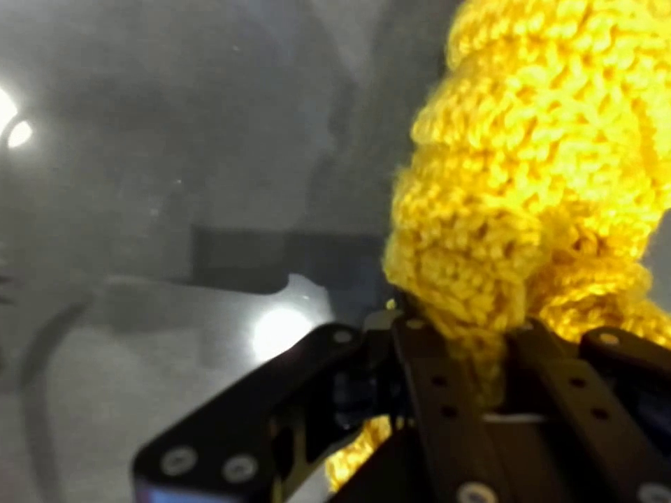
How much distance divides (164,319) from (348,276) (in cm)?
6.1

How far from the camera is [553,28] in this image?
0.390 ft

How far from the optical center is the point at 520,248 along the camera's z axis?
0.384 ft

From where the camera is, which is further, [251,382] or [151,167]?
[151,167]

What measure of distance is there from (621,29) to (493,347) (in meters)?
0.08

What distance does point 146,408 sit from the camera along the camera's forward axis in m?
0.17

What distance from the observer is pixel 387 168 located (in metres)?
0.17

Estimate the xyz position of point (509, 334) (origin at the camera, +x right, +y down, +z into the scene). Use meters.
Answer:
(0.042, 0.020, 0.124)

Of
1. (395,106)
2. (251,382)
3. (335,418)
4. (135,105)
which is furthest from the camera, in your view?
(395,106)

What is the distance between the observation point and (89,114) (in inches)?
5.69

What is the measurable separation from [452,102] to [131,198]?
0.10m

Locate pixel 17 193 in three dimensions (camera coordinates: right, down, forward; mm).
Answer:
(-88, -16, 145)

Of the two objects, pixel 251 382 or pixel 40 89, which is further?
pixel 40 89

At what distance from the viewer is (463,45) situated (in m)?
0.13

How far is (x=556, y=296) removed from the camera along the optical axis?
14.2 centimetres

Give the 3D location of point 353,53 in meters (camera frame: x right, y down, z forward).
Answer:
(0.006, -0.062, 0.161)

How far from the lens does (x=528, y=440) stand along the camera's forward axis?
0.09 m

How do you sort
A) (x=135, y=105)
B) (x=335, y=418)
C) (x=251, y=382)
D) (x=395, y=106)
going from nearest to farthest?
(x=251, y=382) < (x=335, y=418) < (x=135, y=105) < (x=395, y=106)

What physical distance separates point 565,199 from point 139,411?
14.4 centimetres

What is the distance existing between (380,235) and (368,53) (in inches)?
2.34

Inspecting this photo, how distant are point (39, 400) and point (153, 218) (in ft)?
0.22

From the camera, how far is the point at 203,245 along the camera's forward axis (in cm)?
16.1
